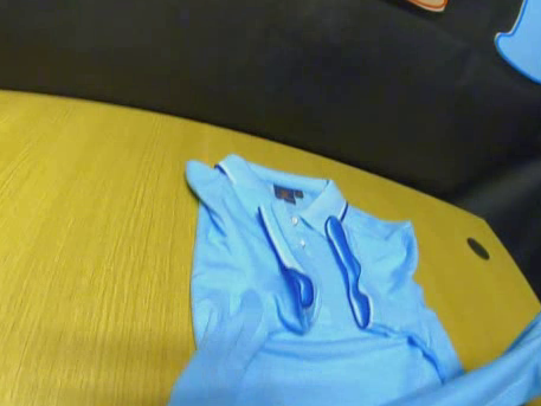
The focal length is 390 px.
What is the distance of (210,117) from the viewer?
0.525 m

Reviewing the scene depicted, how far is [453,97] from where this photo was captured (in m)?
0.520

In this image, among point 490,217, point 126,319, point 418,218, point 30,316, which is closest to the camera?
point 30,316

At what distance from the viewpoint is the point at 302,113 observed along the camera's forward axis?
53.4 cm

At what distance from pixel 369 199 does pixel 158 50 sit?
1.188 ft

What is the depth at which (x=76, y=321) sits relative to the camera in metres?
0.200

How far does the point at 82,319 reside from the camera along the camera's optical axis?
0.203 meters

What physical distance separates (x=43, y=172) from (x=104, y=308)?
0.596 ft

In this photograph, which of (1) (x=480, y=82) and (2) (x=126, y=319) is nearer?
(2) (x=126, y=319)

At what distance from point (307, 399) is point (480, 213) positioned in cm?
62.4

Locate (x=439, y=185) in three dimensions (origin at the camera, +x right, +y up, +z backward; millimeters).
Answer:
(304, 47, -633)

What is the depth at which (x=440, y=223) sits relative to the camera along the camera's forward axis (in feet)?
1.852

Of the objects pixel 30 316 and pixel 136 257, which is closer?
pixel 30 316

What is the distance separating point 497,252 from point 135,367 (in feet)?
2.067

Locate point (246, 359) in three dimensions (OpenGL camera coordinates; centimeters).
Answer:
(-1.3, -10.9, -21.5)

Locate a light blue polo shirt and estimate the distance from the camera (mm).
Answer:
(327, 360), 247 mm

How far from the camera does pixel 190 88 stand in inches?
19.26

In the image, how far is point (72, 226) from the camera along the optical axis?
0.875 feet
